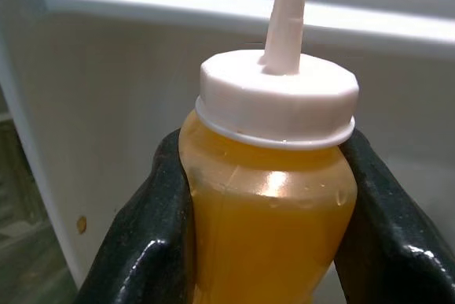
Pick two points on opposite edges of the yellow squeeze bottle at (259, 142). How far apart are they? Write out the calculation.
Real span ≈ 3.5 cm
Opposite edges: (179, 142), (341, 142)
Span in the image = 341 - 179 = 162 px
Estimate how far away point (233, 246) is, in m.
0.062
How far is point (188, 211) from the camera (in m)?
0.061
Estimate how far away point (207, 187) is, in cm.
6.0
